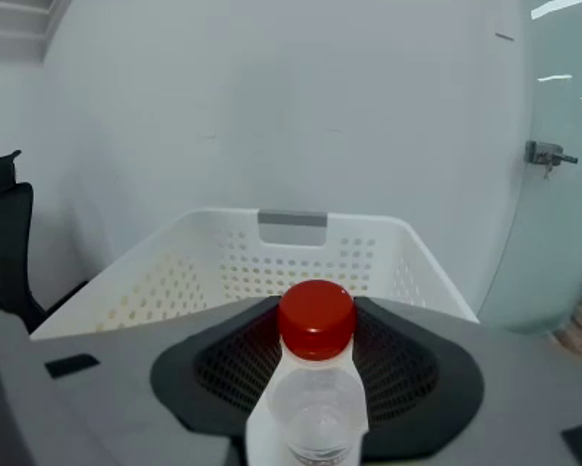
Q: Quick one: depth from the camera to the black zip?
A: This image doesn't seem to have a black zip in it.
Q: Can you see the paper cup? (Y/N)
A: N
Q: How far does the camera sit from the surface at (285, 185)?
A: 75.5cm
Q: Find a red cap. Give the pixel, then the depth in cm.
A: (317, 319), 9.6cm
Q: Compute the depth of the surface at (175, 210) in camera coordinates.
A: 89.8cm
